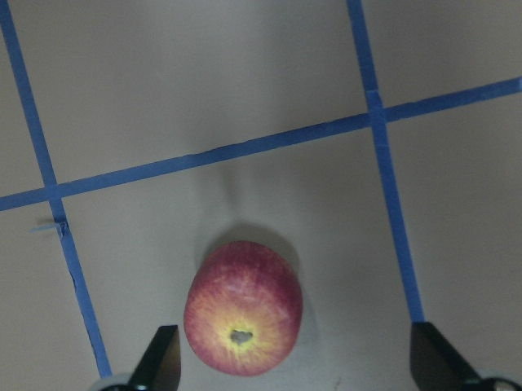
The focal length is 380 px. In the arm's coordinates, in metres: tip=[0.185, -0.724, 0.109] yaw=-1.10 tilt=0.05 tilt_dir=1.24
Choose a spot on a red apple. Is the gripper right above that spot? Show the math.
Red apple: pixel (243, 309)
Spot straight below the gripper: (288, 286)
Offset right in the image ≈ -0.026 m
Offset up in the image ≈ -0.010 m
Image right, in the arm's axes = (cos(yaw), sin(yaw)) = (cos(-1.10), sin(-1.10)) = (0.454, -0.891)
Image up, in the arm's axes = (-sin(yaw), cos(yaw)) = (0.891, 0.454)
Move = offset right × image right + offset up × image up = -0.026 × (0.454, -0.891) + (-0.010) × (0.891, 0.454) = (-0.021, 0.019) m
New position = tip + move = (0.185, -0.724) + (-0.021, 0.019) = (0.164, -0.705) m
Length of the move = √((-0.021)² + 0.019²) = 0.028 m
Lined up (within 0.02 m)? 0.028 ≥ 0.02, so no
